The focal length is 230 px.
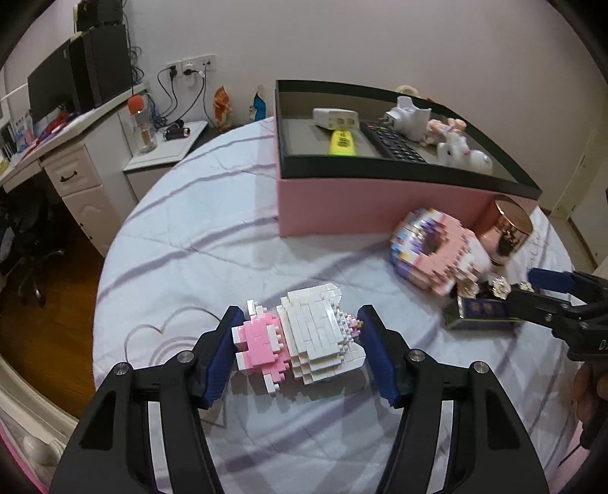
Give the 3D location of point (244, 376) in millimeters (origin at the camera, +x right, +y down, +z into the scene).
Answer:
(-26, 61, 100)

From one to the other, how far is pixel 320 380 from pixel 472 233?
161 mm

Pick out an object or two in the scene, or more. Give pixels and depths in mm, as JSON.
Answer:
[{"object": "round bed", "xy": [213, 236], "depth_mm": 153}, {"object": "white adapter", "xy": [334, 119], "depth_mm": 234}, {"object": "black remote control", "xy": [395, 143], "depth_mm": 228}, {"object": "pink building-block donut", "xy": [433, 251], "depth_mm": 131}, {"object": "big pink box", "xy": [365, 205], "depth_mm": 143}, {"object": "yellow highlighter", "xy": [342, 143], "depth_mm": 213}]

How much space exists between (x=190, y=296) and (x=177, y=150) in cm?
89.2

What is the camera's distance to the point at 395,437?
0.080 m

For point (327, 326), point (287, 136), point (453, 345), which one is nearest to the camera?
point (327, 326)

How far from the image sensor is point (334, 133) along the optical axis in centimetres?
23.3

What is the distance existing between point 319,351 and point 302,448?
5.2 centimetres

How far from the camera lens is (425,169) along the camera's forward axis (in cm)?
12.6

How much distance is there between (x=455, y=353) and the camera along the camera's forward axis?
10.8 centimetres

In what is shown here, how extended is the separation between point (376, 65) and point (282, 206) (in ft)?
3.723

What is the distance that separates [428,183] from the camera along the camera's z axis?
0.132m

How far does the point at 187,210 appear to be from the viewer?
6.60 inches

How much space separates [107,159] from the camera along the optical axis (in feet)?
2.028

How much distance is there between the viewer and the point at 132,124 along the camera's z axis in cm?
67.2

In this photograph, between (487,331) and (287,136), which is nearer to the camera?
(487,331)

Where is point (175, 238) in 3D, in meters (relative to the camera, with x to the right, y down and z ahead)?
(-0.087, -0.009, 0.150)

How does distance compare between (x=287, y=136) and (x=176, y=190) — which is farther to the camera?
(x=287, y=136)
